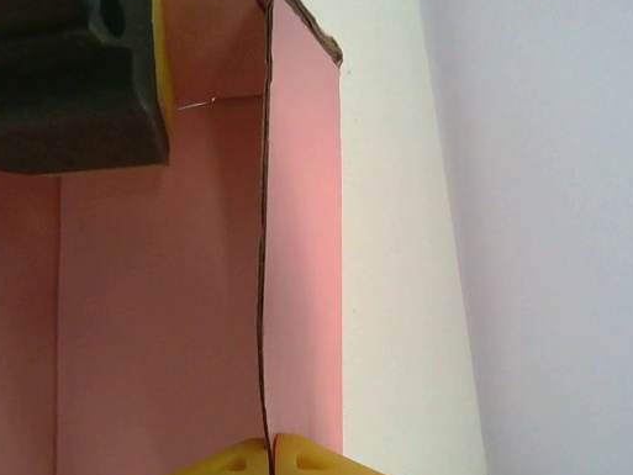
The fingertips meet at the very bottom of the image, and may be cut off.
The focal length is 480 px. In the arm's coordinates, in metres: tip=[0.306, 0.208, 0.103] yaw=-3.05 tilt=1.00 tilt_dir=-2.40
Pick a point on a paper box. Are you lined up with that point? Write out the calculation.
Paper box: at (70, 326)
Spot straight below the gripper: (32, 400)
Offset right in the image ≈ 0.008 m
Offset up in the image ≈ 0.024 m
Image right, in the arm's axes = (cos(yaw), sin(yaw)) = (cos(-3.05), sin(-3.05)) = (-0.996, -0.091)
Image up, in the arm's axes = (-sin(yaw), cos(yaw)) = (0.091, -0.996)
Move = offset right × image right + offset up × image up = 0.008 × (-0.996, -0.091) + 0.024 × (0.091, -0.996) = (-0.006, -0.025) m
Target = tip + move = (0.306, 0.208) + (-0.006, -0.025) = (0.300, 0.183) m
Length of the move = √((-0.006)² + (-0.025)²) = 0.026 m
Lined up (within 0.02 m)? 0.026 ≥ 0.02, so no
